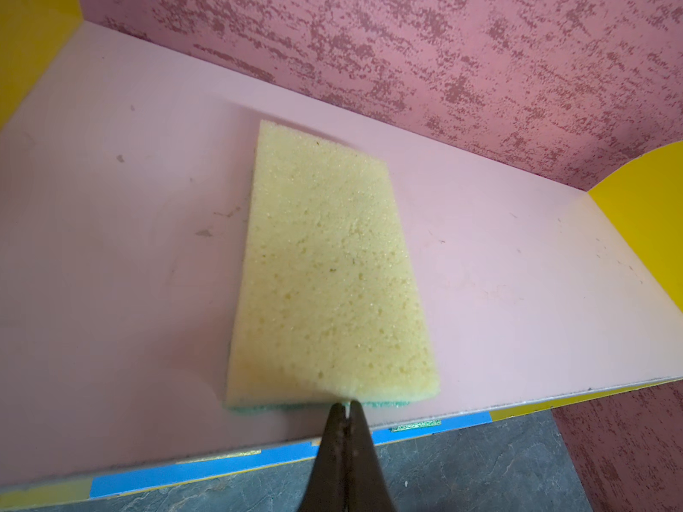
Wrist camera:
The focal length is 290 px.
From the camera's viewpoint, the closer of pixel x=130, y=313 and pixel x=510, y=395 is pixel x=130, y=313.
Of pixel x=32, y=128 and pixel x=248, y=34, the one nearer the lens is pixel x=32, y=128.
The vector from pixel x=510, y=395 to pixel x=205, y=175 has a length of 173 mm.
